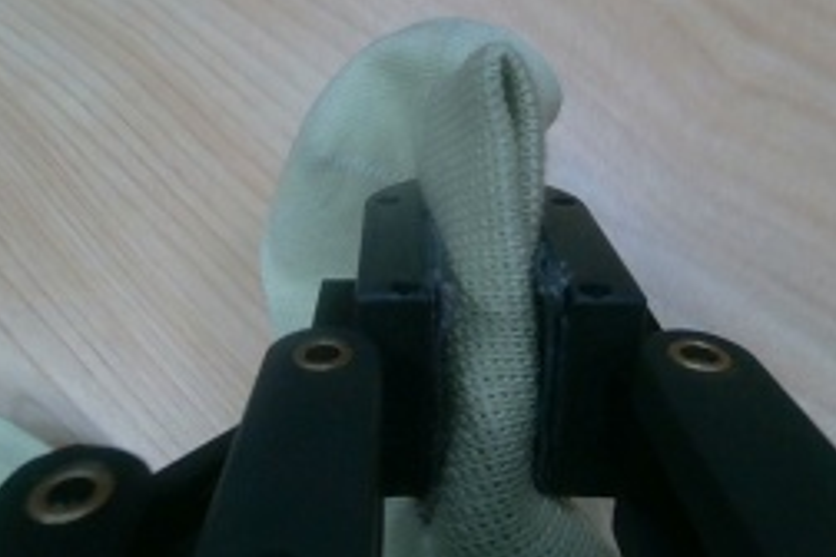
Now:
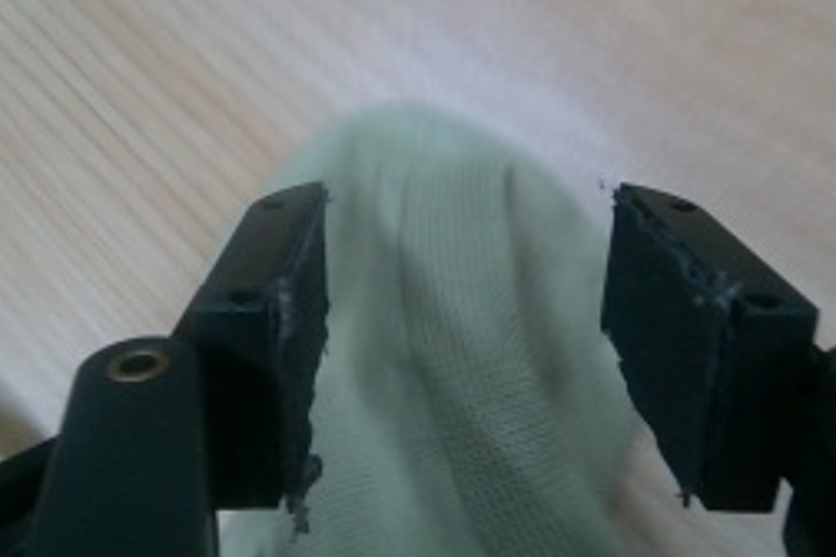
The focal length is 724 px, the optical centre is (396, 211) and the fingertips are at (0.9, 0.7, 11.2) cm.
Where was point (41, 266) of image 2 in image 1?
[131, 329]
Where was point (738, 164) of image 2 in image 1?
[738, 229]
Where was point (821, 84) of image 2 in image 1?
[809, 157]
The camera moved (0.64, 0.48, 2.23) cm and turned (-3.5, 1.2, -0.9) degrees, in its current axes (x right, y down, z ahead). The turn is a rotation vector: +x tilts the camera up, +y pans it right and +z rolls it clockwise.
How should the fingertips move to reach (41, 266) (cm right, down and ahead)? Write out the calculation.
Match in image 1: (131, 329)
Lens distortion: small
With the camera's turn undone = (131, 329) rotated by (3.5, -1.2, 0.9) degrees = (114, 280)
Disparity in x = 114 − 41 = 73 px
Pixels from centre = 114 − 396 = -282 px
Depth = (focal length × move right − pixels from centre × move ahead) ÷ disparity = (724 × 0.64 − (-282) × 2.23) ÷ 73 = (463.36 − (-628.86)) ÷ 73 = 1092.22 ÷ 73 = 15.0 cm
Right of the camera = (x − centre x) × depth ÷ focal length = (41 − 396) × 15.0 ÷ 724 = -7.4 cm
Down from the camera = (y − centre y) × depth ÷ focal length = (266 − 211) × 15.0 ÷ 724 = 1.1 cm
From the fingertips = (right, down, depth) − fingertips = (-7.4, 1.1, 15.0) − (0.9, 0.7, 11.2) = (-8.3, 0.4, 3.8) cm
Between the fingers? no
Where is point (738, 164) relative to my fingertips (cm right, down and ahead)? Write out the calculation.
Match in image 1: (738, 229)
Lens distortion: small
With the camera's turn undone = (738, 229) rotated by (3.5, -1.2, 0.9) degrees = (720, 190)
Disparity in y = 190 − 164 = 26 px
Pixels from centre = 190 − 211 = -21 px
Depth = (focal length × move down − pixels from centre × move ahead) ÷ disparity = (724 × 0.48 − (-21) × 2.23) ÷ 26 = (347.52 − (-46.83)) ÷ 26 = 394.35 ÷ 26 = 15.2 cm
Right of the camera = (x − centre x) × depth ÷ focal length = (738 − 396) × 15.2 ÷ 724 = 7.2 cm
Down from the camera = (y − centre y) × depth ÷ focal length = (164 − 211) × 15.2 ÷ 724 = -1.0 cm
From the fingertips = (right, down, depth) − fingertips = (7.2, -1.0, 15.2) − (0.9, 0.7, 11.2) = (6.3, -1.7, 4.0) cm
Between the fingers? no
